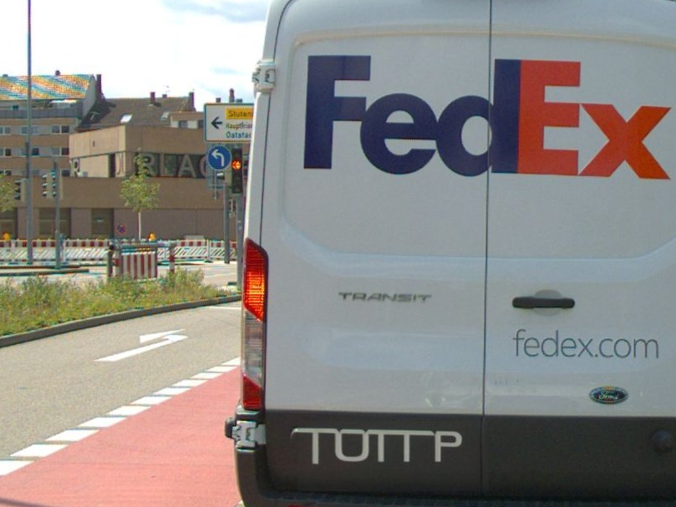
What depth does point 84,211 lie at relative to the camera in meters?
80.7

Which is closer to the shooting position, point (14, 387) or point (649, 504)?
point (649, 504)

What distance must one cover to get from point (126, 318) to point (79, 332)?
259cm

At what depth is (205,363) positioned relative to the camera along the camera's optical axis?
52.8ft

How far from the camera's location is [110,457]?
9.51 meters

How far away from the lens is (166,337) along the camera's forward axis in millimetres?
19564

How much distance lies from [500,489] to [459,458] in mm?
195

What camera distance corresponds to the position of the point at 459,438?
509 centimetres

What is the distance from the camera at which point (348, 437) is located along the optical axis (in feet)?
17.1

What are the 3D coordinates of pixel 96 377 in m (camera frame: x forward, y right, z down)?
(14.47, -2.47, 1.22)

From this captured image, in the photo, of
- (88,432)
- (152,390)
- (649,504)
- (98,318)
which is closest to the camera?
(649,504)

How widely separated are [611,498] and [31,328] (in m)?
15.2

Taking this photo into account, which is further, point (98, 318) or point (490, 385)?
point (98, 318)

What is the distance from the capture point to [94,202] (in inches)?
3187

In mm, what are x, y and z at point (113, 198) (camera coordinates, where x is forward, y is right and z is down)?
(81512, -12987, -3105)

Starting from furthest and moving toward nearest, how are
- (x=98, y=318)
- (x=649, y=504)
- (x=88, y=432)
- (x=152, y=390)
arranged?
(x=98, y=318) > (x=152, y=390) > (x=88, y=432) > (x=649, y=504)

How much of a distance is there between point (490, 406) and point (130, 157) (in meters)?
78.2

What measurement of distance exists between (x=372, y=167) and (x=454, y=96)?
41cm

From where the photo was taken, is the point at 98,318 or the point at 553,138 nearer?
the point at 553,138

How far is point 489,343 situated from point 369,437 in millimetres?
582

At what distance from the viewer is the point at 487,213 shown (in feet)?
17.0

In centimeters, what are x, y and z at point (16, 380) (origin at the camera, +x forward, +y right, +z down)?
(1422, -321, 121)

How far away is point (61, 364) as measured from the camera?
15781 millimetres
